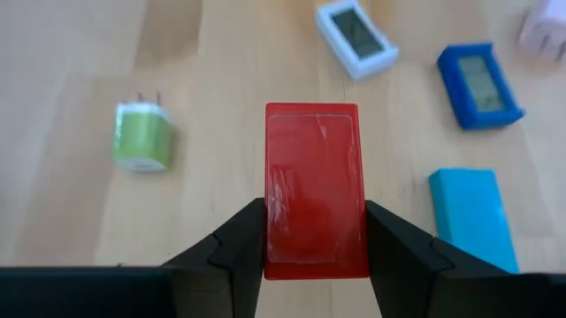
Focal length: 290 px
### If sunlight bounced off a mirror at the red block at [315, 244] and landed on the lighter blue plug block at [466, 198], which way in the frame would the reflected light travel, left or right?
right

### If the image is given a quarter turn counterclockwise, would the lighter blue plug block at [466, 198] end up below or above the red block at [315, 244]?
above

